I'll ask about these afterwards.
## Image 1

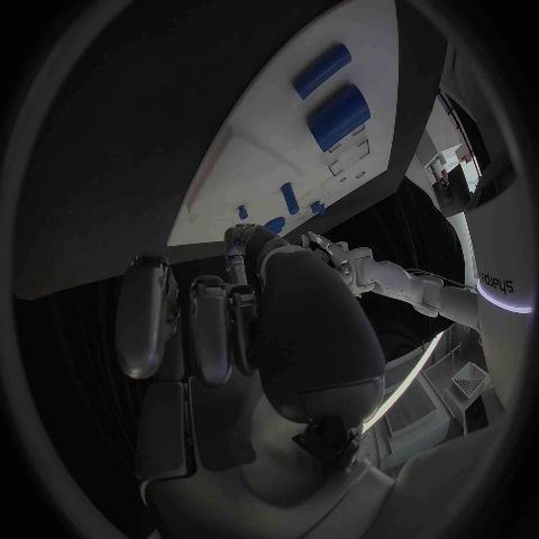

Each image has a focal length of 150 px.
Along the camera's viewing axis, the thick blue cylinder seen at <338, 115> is 10 cm out.
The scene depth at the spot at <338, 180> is 26 cm.
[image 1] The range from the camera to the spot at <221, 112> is 9 cm.
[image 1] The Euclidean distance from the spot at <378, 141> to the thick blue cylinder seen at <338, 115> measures 16 cm.
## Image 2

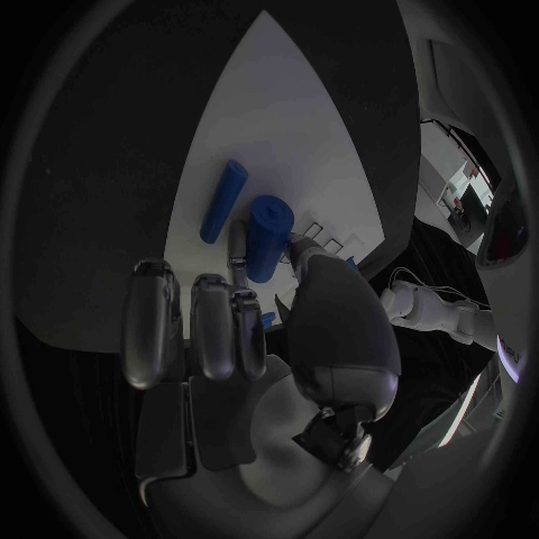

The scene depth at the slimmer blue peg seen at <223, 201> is 9 cm.
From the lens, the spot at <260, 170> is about 10 cm away.
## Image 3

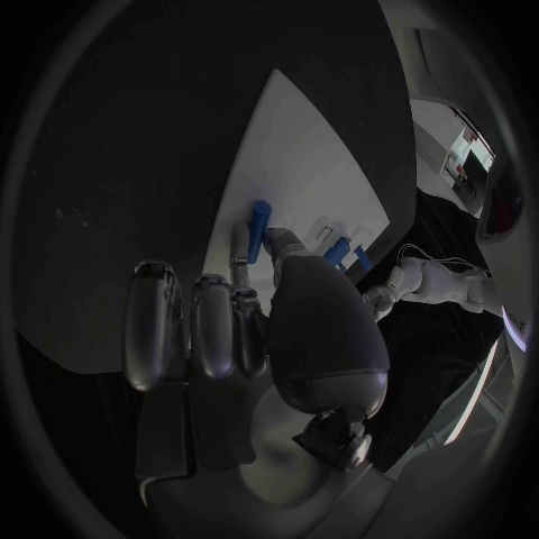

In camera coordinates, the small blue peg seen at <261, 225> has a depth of 12 cm.
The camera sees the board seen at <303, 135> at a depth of 9 cm.
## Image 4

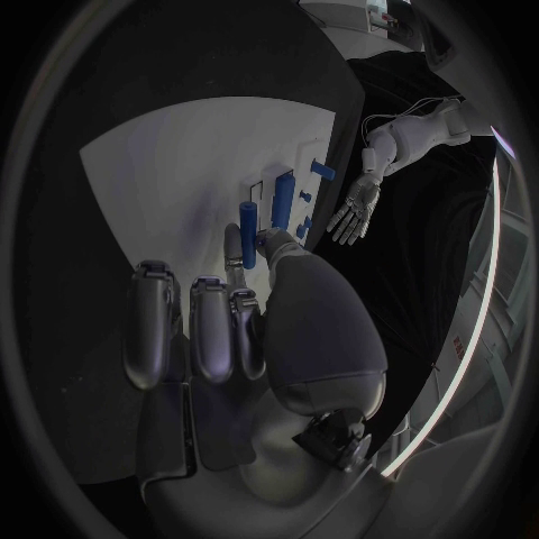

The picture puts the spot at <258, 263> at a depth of 23 cm.
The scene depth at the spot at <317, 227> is 53 cm.
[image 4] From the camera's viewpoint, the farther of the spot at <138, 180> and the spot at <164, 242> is the spot at <164, 242>.
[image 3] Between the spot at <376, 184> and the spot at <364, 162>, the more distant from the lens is the spot at <376, 184>.
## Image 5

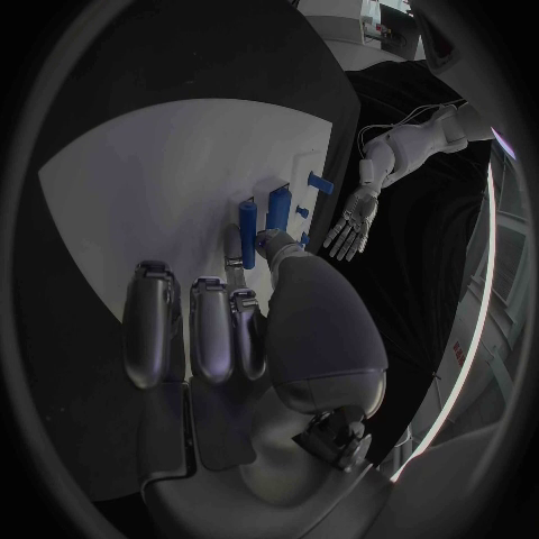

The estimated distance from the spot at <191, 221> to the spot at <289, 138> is 14 cm.
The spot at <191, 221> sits 10 cm from the camera.
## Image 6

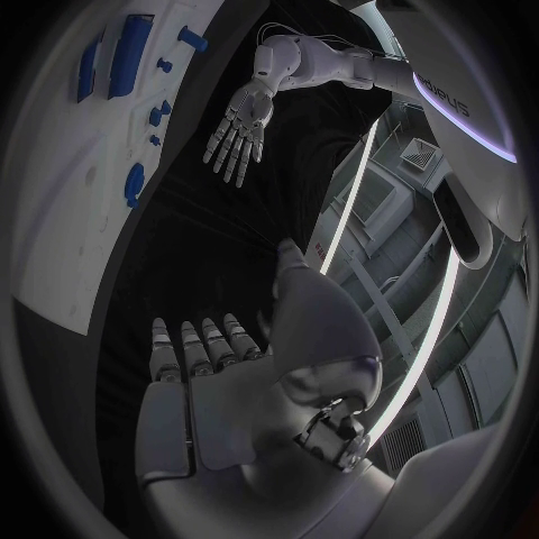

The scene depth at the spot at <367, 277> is 191 cm.
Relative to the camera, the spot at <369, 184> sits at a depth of 204 cm.
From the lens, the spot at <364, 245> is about 206 cm away.
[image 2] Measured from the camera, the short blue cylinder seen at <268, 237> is 10 cm away.
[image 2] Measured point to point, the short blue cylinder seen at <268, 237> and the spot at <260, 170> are 4 cm apart.
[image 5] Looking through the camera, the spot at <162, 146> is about 6 cm away.
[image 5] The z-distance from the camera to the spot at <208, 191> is 10 cm.
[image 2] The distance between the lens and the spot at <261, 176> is 10 cm.
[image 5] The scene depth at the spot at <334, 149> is 32 cm.
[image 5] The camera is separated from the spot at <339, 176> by 49 cm.
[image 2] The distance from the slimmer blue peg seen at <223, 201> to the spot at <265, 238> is 3 cm.
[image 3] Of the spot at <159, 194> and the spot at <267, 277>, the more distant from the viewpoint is the spot at <267, 277>.
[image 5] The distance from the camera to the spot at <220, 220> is 13 cm.
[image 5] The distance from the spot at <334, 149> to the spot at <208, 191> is 37 cm.
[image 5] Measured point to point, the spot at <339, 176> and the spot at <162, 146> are 59 cm apart.
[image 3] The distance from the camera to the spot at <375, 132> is 11 cm.
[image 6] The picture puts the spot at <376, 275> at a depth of 196 cm.
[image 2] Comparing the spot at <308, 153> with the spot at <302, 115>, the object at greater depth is the spot at <308, 153>.
